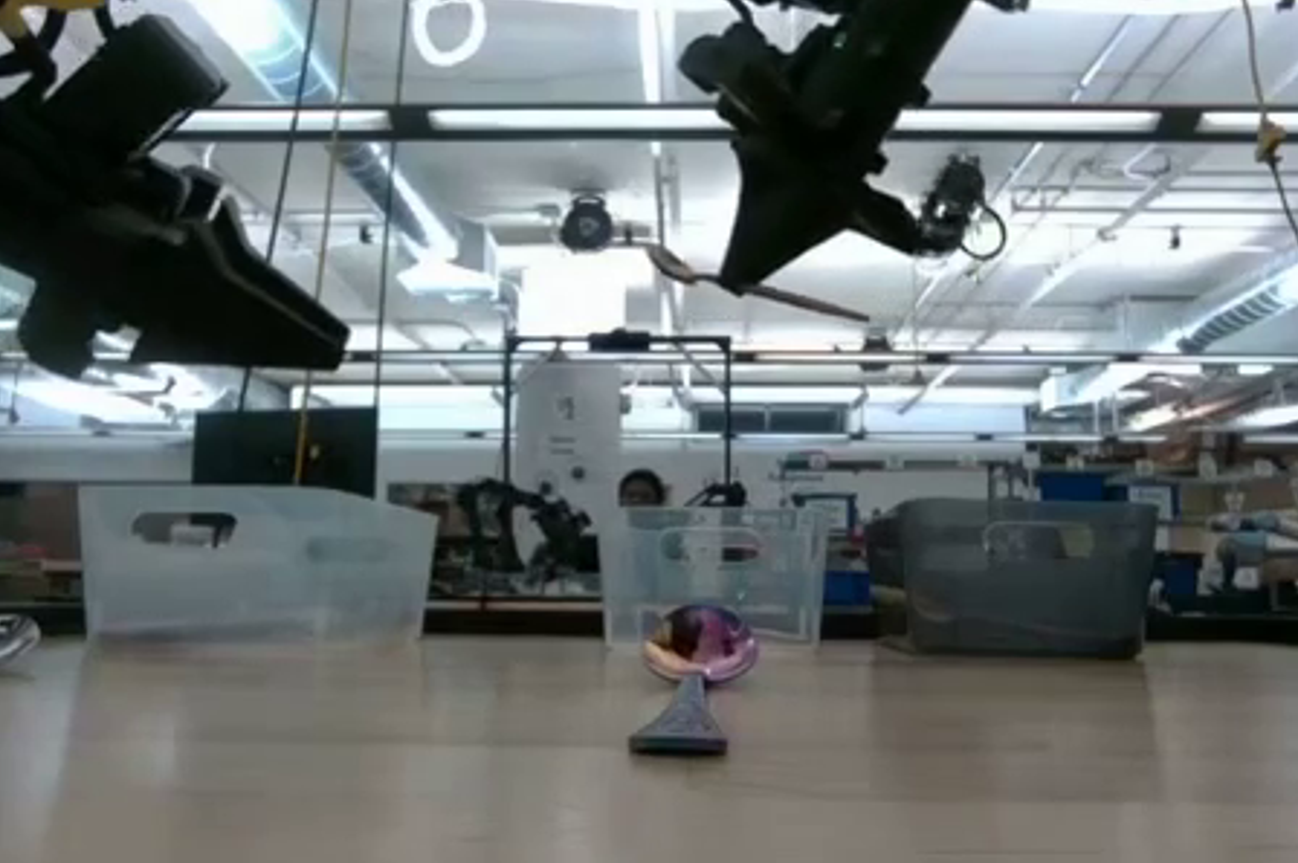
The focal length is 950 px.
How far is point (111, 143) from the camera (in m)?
0.345
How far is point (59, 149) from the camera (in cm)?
33.7
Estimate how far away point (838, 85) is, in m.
0.493
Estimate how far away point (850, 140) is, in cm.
49.6
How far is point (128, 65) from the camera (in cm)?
33.7
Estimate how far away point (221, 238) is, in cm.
41.0
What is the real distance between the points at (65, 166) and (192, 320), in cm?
6.5
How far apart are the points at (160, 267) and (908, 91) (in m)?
0.373
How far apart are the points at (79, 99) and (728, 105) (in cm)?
33.6
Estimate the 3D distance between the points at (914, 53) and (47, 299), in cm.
41.0
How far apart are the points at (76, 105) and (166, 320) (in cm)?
7.9
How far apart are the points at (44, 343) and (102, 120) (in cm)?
9.4
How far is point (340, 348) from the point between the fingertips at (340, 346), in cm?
2.2
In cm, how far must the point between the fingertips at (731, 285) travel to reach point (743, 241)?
2.6
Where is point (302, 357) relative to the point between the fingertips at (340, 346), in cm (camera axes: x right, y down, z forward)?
-0.6, 0.9, -2.6
